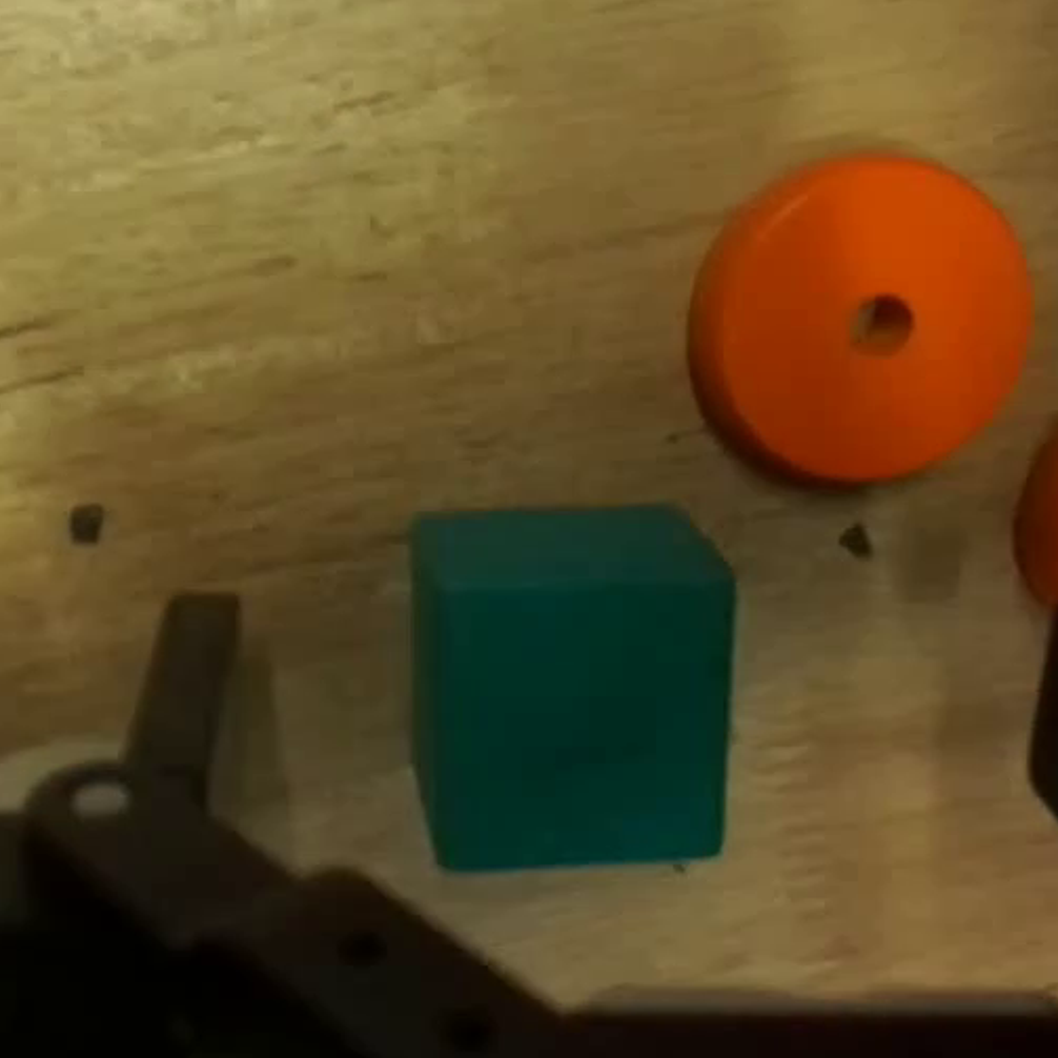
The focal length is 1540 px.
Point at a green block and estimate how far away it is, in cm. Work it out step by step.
Location: (573, 604)
Opposite edges: (573, 512), (573, 863)
Size in the image = 863 - 512 = 351 px
True size ~ 3.8 cm
Distance = focal length * true size / size in the image = 1540 * 3.8 / 351 = 16.7 cm
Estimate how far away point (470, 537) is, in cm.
17.2
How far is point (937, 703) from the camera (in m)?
0.19
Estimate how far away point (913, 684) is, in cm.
19.2
